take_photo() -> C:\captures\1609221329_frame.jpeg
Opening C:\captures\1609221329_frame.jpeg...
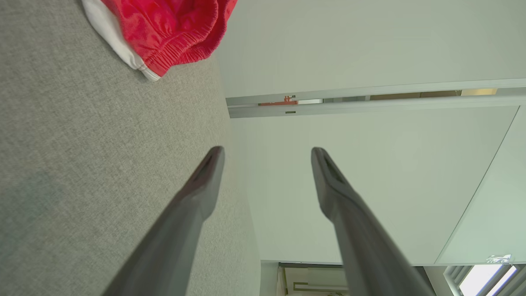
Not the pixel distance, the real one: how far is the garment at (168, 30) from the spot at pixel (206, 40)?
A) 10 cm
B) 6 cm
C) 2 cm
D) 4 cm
B)
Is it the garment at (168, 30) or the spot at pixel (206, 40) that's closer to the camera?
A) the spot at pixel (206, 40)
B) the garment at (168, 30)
B)
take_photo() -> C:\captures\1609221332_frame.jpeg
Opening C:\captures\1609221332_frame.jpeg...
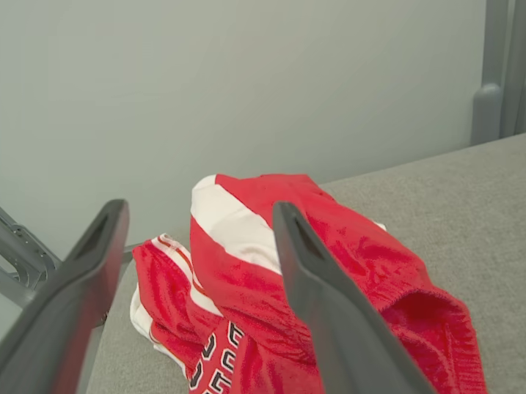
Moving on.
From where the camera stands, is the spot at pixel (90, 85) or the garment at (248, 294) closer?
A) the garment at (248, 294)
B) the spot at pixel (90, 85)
A)
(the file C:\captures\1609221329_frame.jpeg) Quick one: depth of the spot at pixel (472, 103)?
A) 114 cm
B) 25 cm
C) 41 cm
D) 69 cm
D)
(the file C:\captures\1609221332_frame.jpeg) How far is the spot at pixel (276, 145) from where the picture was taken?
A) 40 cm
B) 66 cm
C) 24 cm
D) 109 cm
B)
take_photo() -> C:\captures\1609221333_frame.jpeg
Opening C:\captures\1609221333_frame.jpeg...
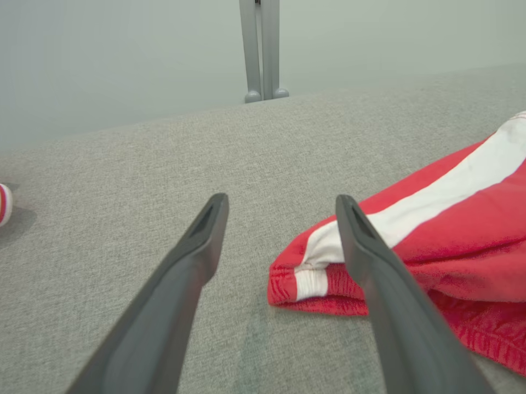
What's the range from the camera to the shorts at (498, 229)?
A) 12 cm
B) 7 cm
A)
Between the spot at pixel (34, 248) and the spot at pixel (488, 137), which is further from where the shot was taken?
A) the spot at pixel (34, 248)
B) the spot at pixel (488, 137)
B)
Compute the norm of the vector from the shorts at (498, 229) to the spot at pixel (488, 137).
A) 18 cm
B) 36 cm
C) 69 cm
A)
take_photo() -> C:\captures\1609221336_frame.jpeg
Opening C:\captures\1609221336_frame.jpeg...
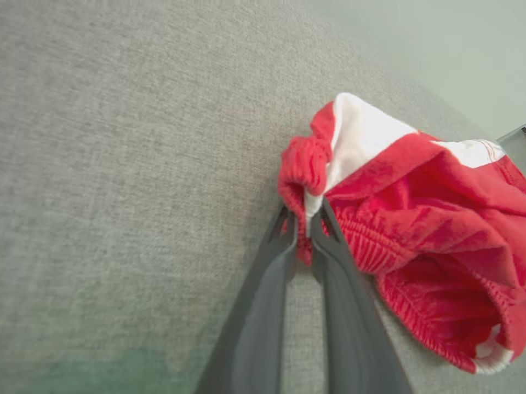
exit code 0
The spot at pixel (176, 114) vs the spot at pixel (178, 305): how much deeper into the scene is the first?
3 cm.
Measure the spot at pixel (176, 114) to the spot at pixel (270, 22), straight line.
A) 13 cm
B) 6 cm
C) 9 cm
A)
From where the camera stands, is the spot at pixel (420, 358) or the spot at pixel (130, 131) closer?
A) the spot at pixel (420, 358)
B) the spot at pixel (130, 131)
B)
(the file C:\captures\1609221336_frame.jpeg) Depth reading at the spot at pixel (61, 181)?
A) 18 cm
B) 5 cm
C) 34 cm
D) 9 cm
D)
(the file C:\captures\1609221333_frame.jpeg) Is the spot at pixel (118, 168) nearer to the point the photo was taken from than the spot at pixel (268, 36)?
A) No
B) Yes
B)
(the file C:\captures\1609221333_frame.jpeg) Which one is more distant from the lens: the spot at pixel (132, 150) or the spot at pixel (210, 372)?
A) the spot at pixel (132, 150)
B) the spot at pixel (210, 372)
A)
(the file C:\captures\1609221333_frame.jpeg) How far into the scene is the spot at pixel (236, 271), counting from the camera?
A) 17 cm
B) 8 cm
A)
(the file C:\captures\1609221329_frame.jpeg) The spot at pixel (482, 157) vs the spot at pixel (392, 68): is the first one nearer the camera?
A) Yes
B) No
B)
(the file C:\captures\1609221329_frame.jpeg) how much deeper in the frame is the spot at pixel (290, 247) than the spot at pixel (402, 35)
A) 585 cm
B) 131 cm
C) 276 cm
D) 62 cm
D)
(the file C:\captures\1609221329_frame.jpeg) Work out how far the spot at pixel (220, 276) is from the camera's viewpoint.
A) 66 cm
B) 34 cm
B)
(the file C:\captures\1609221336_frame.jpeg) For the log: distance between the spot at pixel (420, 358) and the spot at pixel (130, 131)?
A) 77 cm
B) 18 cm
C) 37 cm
B)
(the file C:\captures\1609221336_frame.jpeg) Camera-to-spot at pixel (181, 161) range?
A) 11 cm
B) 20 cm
A)
